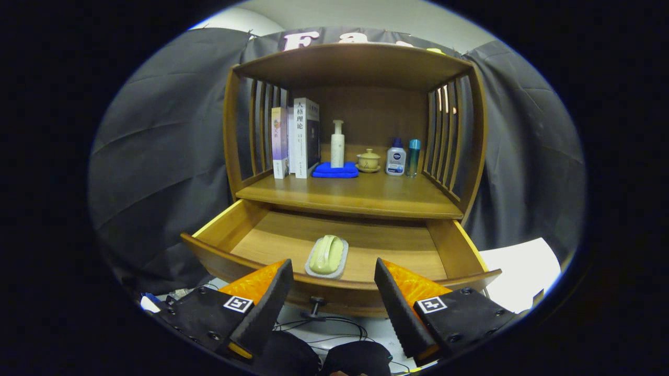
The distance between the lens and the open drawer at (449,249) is 0.289 m.
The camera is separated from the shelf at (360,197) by 0.368 m.
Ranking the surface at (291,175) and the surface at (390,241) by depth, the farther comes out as the surface at (291,175).
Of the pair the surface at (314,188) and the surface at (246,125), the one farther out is the surface at (246,125).
